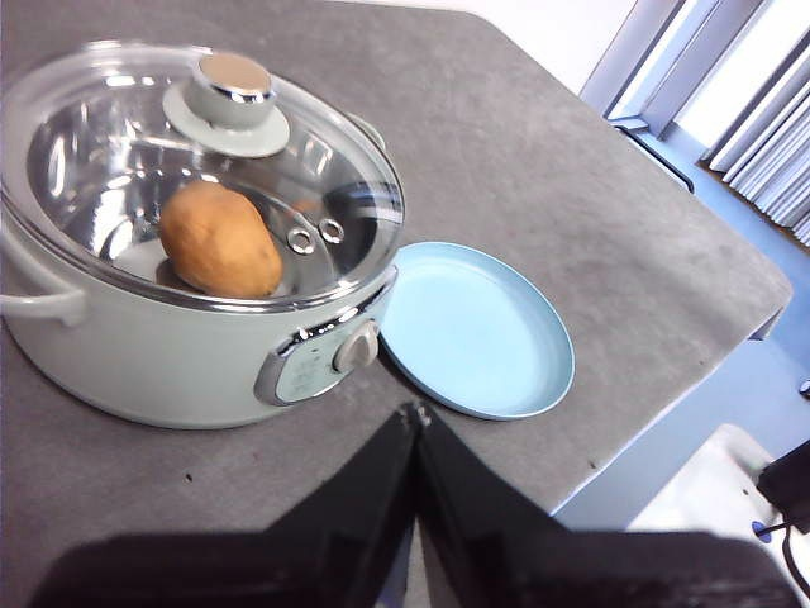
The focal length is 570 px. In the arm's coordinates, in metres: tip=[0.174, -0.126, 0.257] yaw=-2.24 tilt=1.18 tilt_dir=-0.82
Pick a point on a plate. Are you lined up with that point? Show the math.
Plate: pixel (481, 332)
Where the gripper would land if it went straight down: below the image
Offset right in the image ≈ 0.160 m
Offset up in the image ≈ 0.293 m
Image right, in the arm's axes = (cos(yaw), sin(yaw)) = (cos(-2.24), sin(-2.24)) = (-0.620, -0.784)
Image up, in the arm's axes = (-sin(yaw), cos(yaw)) = (0.784, -0.620)
Move = offset right · image right + offset up · image up = 0.160 · (-0.620, -0.784) + 0.293 · (0.784, -0.620) = (0.131, -0.307) m
New position = tip + move = (0.174, -0.126) + (0.131, -0.307) = (0.305, -0.433) m
Length of the move = √(0.131² + (-0.307)²) = 0.334 m
Lined up (within 0.02 m)? 0.334 ≥ 0.02, so no
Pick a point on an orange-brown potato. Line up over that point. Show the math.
Orange-brown potato: pixel (218, 240)
Where the gripper would land if it went straight down: below the image
Offset right in the image ≈ -0.076 m
Offset up in the image ≈ 0.213 m
Image right, in the arm's axes = (cos(yaw), sin(yaw)) = (cos(-2.24), sin(-2.24)) = (-0.620, -0.784)
Image up, in the arm's axes = (-sin(yaw), cos(yaw)) = (0.784, -0.620)
Move = offset right · image right + offset up · image up = -0.076 · (-0.620, -0.784) + 0.213 · (0.784, -0.620) = (0.214, -0.072) m
New position = tip + move = (0.174, -0.126) + (0.214, -0.072) = (0.388, -0.198) m
Length of the move = √(0.214² + (-0.072)²) = 0.226 m
Already lined up (within 0.02 m)? 0.226 ≥ 0.02, so no
